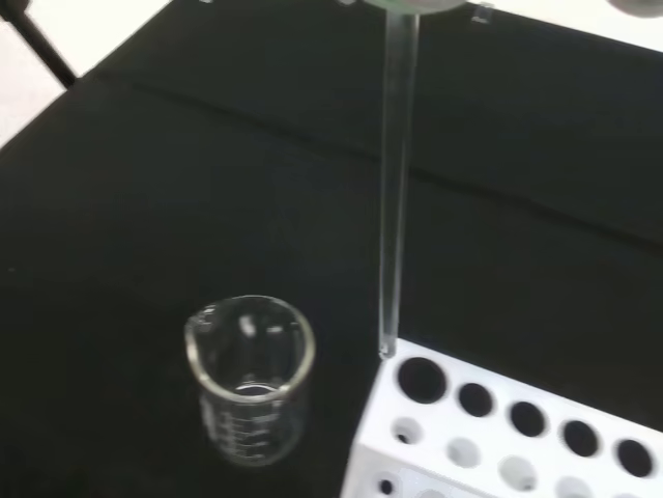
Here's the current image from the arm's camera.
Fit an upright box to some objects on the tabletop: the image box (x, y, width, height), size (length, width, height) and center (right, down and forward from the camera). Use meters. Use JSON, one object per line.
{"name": "glass beaker", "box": [184, 296, 131, 171], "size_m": [0.070, 0.067, 0.099], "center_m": [-0.049, 0.085, 0.390]}

